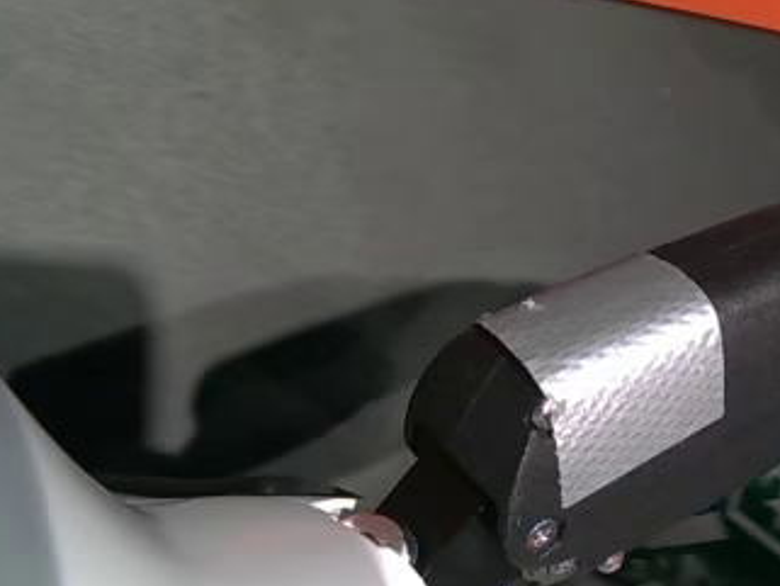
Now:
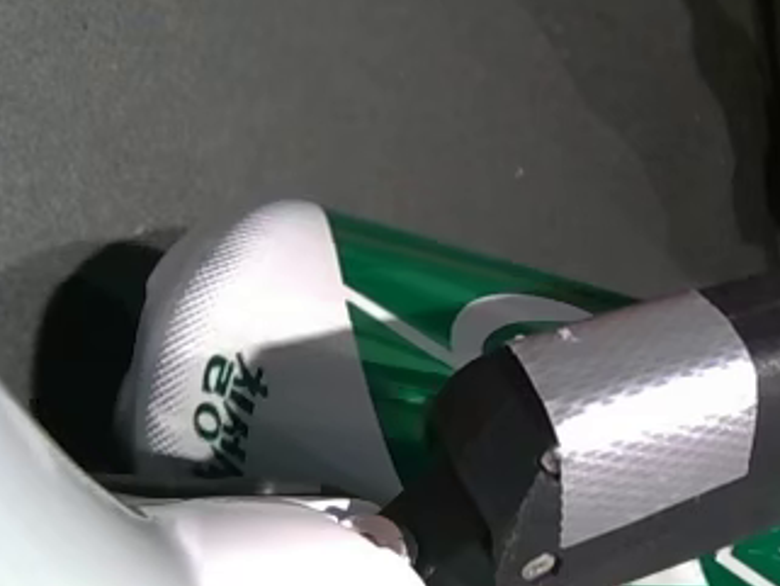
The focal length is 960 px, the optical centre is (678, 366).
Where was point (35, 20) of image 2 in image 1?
[513, 209]
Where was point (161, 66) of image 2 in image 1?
[582, 248]
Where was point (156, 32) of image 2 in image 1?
[584, 223]
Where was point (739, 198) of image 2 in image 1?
out of view
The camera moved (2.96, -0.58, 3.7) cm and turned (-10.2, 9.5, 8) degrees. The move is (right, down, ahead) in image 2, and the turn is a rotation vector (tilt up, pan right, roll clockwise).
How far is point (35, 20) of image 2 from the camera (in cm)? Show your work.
In image 1: (513, 209)
Lens distortion: too large to triangulate
Estimated depth ~ 15.7 cm
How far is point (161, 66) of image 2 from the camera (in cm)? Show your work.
In image 1: (582, 248)
Lens distortion: small
Corrected for the turn = (582, 248) rotated by (10.2, -9.5, -8) degrees = (381, 89)
Parallax in x = 381 - 161 = 220 px
Pixels from centre = 381 - 678 = -297 px
Depth = (focal length * move right - pixels from centre * move ahead) / parallax = (960 * 2.96 - (-297) * 3.7) / 220 = (2841.6 - (-1098.9)) / 220 = 3940.5 / 220 = 17.9 cm
